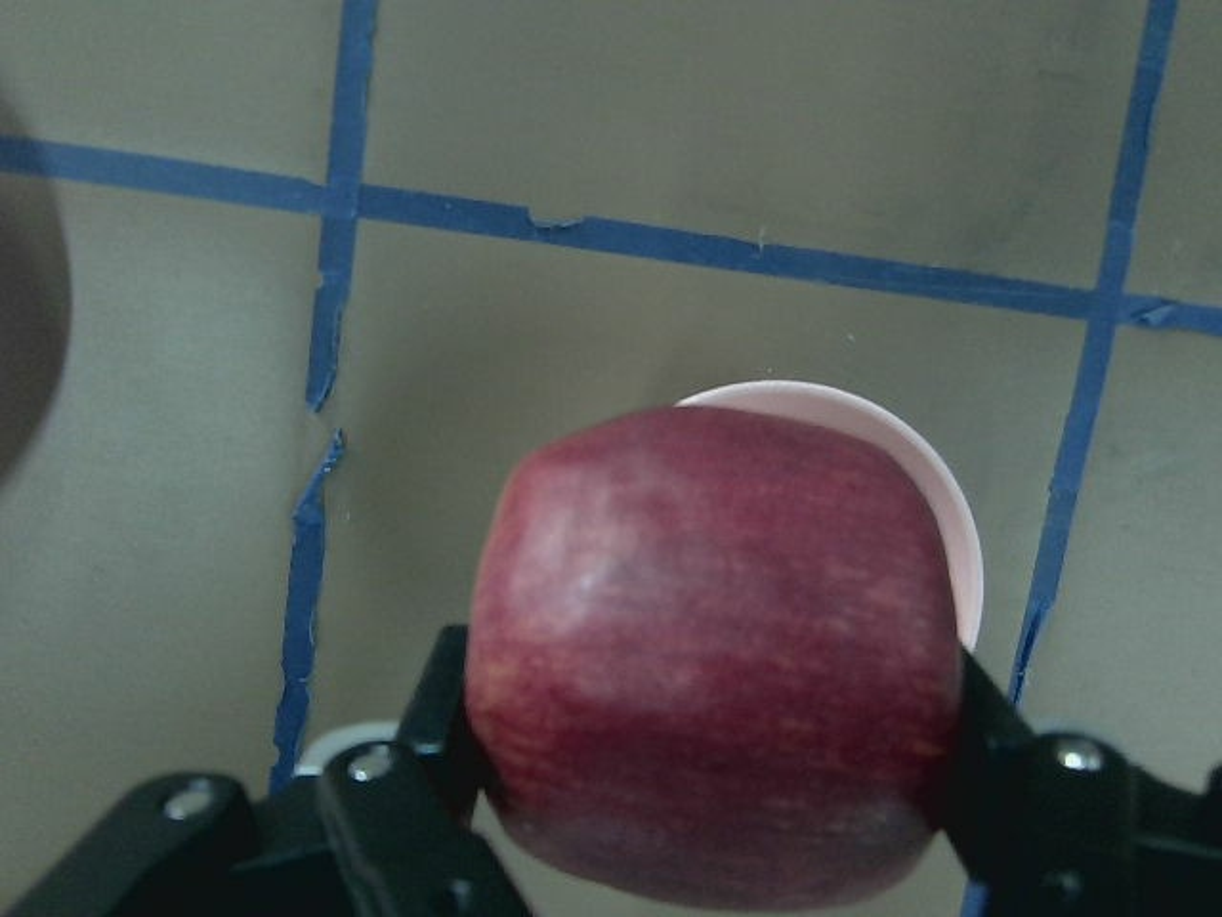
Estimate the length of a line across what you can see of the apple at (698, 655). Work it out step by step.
Real size ≈ 7.0 cm
Opposite edges: (470, 628), (959, 686)
Size in the image = sqrt((959 - 470)^2 + (686 - 628)^2) = 492 px
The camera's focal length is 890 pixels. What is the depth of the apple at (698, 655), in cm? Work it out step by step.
Distance from the camera = focal length * real size / size in the image = 890 * 7.0 / 492 = 12.7 cm
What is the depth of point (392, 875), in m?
0.081
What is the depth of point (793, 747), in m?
0.116
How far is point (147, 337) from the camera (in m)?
0.258
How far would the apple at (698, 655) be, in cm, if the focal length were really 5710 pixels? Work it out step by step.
Distance from the camera = focal length * real size / size in the image = 5710 * 7.0 / 492 = 81.2 cm
